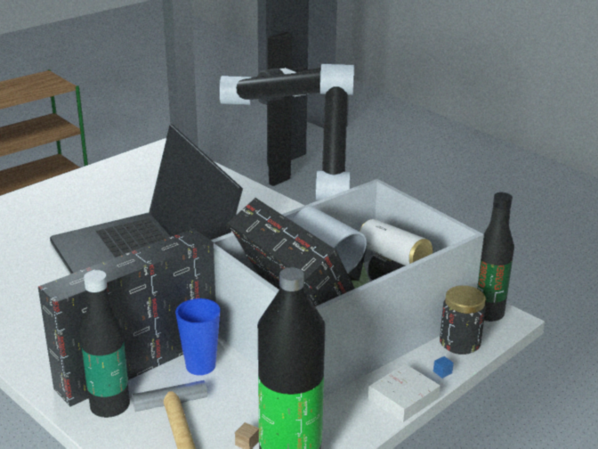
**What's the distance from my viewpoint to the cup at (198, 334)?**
141 cm.

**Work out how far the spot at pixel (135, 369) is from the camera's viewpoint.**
144 cm.

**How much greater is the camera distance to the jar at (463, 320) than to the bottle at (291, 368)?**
31 cm.

